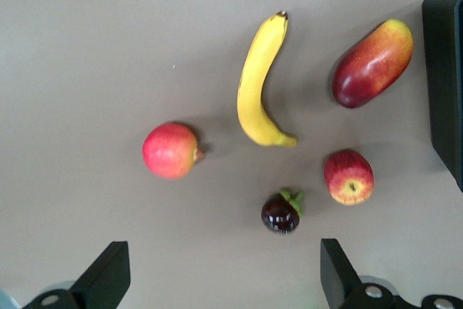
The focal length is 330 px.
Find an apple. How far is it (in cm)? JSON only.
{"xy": [348, 176], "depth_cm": 44.0}
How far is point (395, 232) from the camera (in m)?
0.544
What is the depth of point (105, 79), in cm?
47.0
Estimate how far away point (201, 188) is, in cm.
53.6
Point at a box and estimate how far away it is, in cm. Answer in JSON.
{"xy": [442, 87], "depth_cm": 38.7}
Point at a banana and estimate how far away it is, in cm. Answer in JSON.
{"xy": [258, 84], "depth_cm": 42.5}
